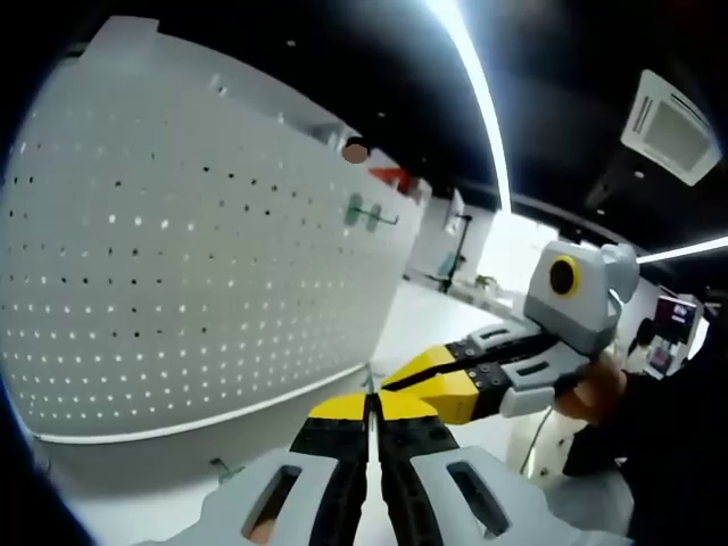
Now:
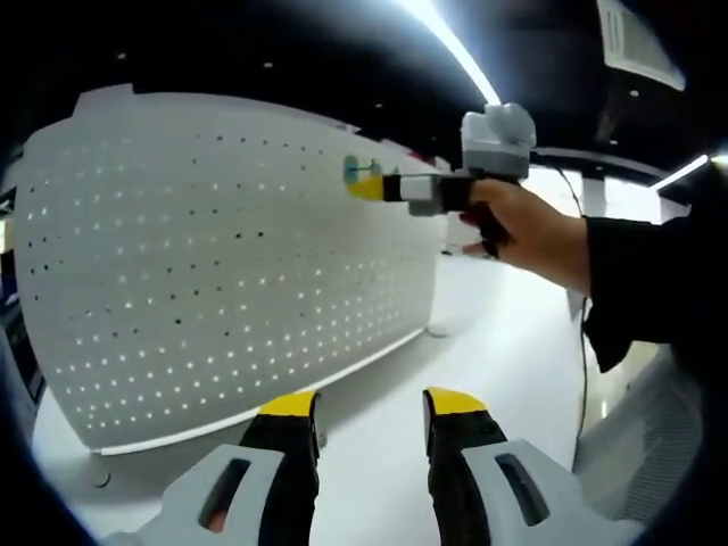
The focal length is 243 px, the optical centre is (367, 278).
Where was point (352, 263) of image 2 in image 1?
[304, 298]
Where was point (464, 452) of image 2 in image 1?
on the gripper
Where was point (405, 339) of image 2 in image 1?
[343, 373]
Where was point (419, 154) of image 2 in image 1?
[404, 171]
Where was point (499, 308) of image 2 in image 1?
hidden
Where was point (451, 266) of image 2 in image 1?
[406, 294]
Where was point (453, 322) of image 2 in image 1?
[394, 362]
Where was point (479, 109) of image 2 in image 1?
[478, 146]
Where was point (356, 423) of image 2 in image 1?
hidden
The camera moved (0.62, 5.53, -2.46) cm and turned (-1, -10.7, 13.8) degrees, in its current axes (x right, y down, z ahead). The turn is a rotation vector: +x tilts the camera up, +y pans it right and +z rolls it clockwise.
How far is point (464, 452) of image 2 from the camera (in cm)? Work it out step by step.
In image 1: it moves with the camera, so can't triangulate
Estimated depth ~ 5.6 cm
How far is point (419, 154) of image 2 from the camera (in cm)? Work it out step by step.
In image 1: (404, 171)
Lens distortion: too large to triangulate
Estimated depth ~ 398.4 cm
